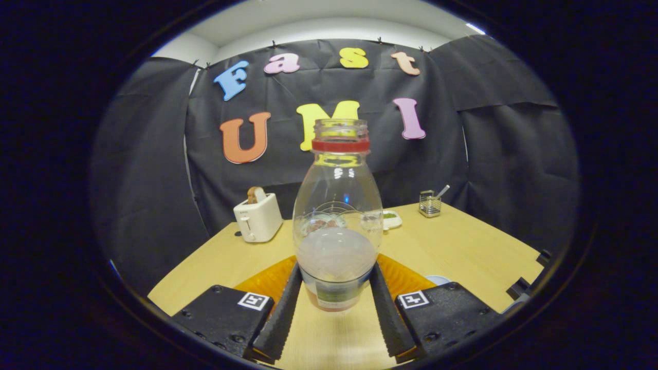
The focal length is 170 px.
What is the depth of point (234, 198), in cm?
84.7
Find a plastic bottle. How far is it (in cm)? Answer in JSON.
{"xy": [336, 214], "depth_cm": 8.9}
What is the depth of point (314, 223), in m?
0.092
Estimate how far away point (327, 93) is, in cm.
86.0
